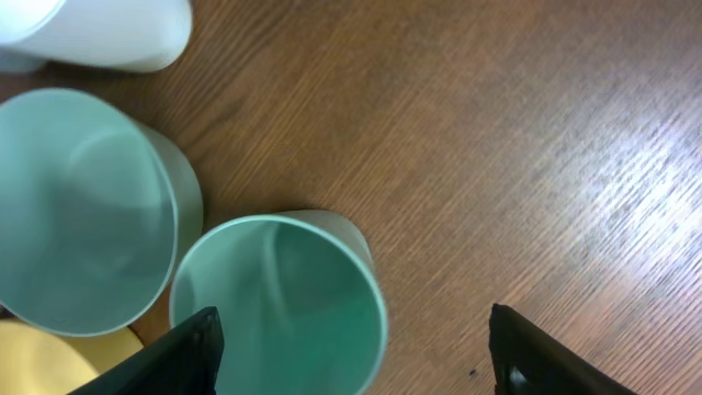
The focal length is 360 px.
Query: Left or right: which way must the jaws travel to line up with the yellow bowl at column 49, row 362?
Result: left
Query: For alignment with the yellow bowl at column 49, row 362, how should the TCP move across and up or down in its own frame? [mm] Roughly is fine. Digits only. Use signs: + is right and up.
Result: (-196, -125)
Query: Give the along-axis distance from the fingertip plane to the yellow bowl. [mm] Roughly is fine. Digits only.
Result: 92
